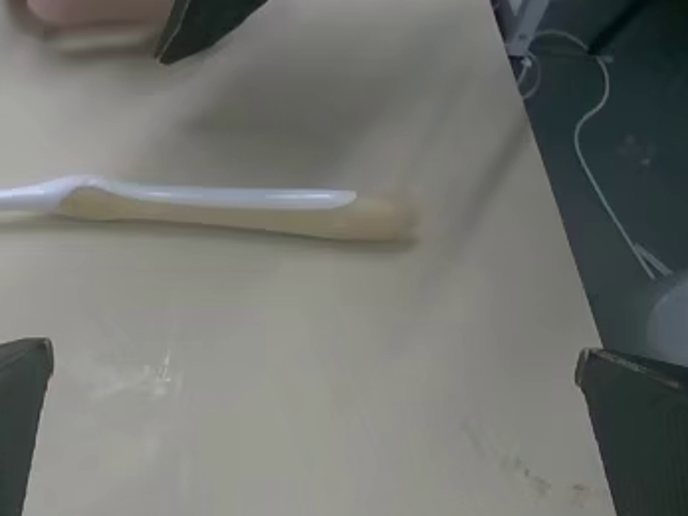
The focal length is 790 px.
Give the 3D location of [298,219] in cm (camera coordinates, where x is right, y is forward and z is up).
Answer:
(-1.5, 25.9, 1.2)

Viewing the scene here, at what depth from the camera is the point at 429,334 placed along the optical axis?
0.820ft

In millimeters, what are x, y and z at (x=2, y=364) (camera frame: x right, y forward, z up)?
(-37, 81, -11)

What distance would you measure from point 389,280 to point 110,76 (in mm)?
135

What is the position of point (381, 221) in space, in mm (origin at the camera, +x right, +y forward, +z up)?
(12, 267, 12)

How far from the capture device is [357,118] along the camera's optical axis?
0.310 metres

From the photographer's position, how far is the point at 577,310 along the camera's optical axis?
27.6 centimetres

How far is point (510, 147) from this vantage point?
1.034 feet

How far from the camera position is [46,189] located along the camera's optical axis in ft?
0.804

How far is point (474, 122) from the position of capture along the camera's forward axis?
321mm

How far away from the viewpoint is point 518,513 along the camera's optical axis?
0.704 ft

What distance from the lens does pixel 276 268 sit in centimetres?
25.4

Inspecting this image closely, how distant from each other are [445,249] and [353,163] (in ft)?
0.157

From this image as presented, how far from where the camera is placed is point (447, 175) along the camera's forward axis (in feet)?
0.978

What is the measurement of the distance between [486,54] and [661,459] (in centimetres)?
29.0

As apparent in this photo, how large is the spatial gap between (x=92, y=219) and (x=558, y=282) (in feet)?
0.522

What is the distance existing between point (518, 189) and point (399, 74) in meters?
0.073

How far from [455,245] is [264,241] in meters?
0.066
